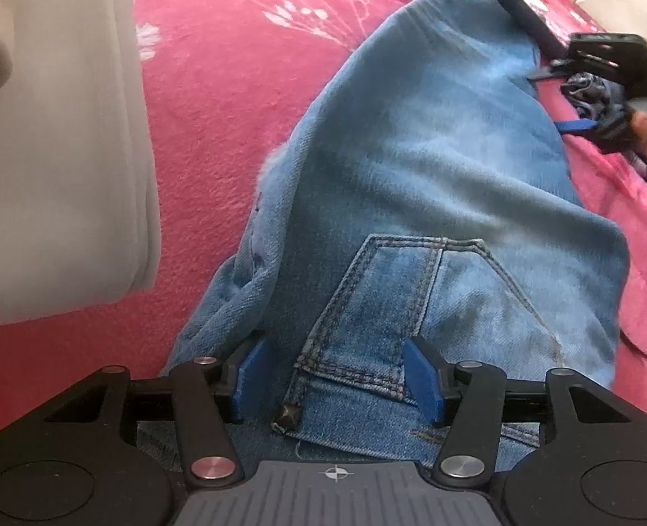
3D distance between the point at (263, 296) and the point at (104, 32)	9 centimeters
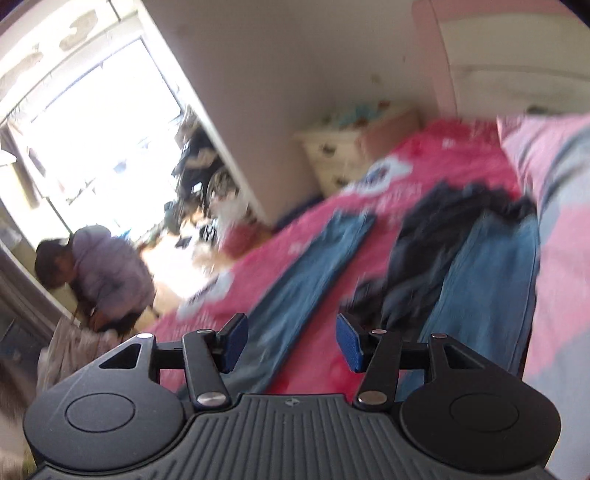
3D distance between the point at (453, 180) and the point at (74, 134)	343 centimeters
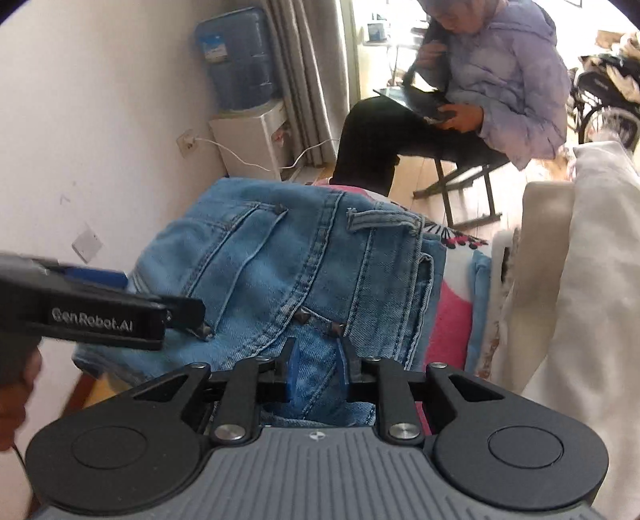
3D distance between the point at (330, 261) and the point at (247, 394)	11 centimeters
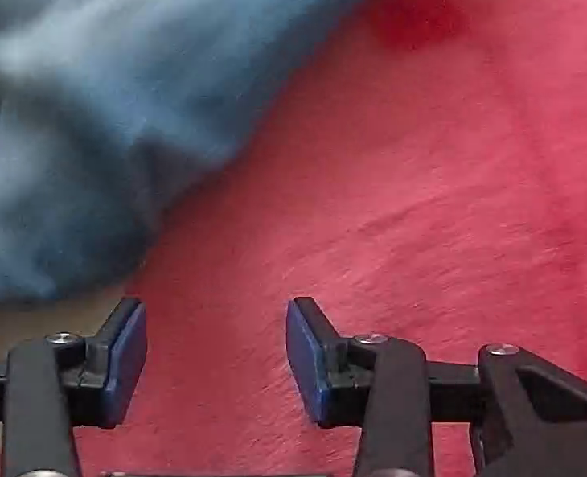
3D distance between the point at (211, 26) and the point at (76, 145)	7 centimeters
